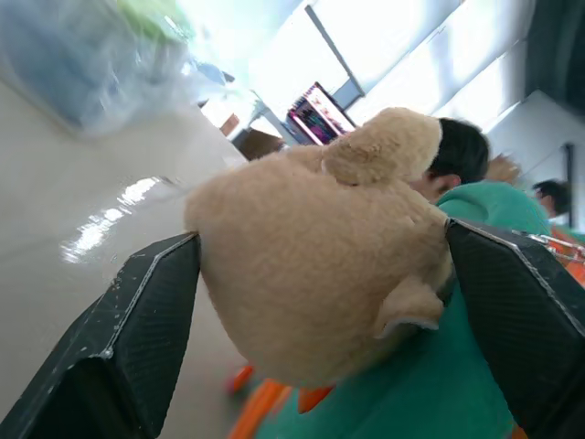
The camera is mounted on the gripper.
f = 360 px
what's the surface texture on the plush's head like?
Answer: It's soft and fuzzy, like short-pile fleece.
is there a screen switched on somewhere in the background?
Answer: Yes, one is lit up.
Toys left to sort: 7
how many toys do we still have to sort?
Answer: There are 7 toys left to sort.
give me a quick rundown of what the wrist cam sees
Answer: A tan plush toy with rounded ears and a green body fills the middle of the view, between two dark gripper fingers. Behind it is a pale, shiny surface with a blurry clear plastic bag on it. Further back there are people with dark hair, a lit screen and bright white panels.
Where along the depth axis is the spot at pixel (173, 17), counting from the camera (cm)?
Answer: 45.1
